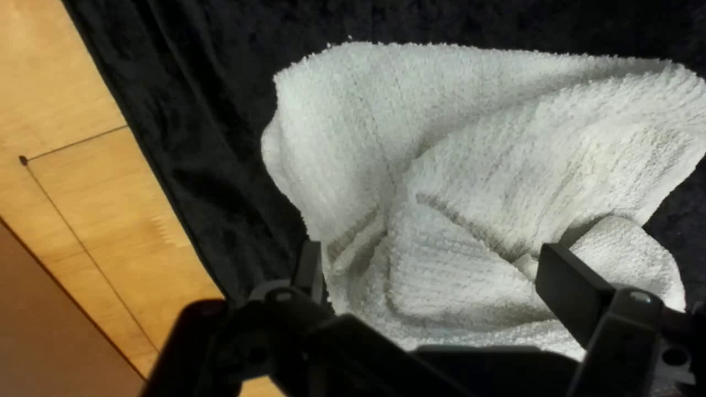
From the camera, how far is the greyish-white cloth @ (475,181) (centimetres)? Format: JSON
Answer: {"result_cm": 19.1}
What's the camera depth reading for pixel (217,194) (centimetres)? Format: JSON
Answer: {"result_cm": 23.2}
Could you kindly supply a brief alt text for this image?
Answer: Gripper over a crumpled white cloth on black fabric
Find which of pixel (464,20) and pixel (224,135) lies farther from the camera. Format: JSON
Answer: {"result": "pixel (224,135)"}
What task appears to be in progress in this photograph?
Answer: Handling a cloth with a gripper
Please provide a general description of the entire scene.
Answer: A crumpled, textured white cloth lies on a black fabric covering, with the dark jaws of a gripper visible at the lower edge of the view. To the left, a light wooden surface with thin dark lines is exposed, and a brown area appears in the lower left corner.
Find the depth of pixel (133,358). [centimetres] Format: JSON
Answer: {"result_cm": 30.3}
